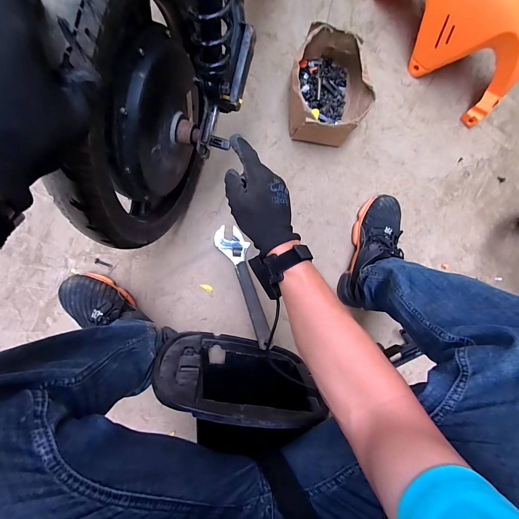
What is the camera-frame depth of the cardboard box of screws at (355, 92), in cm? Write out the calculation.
Edges: (330, 24), (330, 146)
Physical span across the line of sight ≈ 26.8 cm
Span in pixels = 146 - 24 = 122 px
Focal length ≈ 270 px
Distance = focal length * physical span / span in pixels = 270 * 26.8 / 122 = 59.3 cm
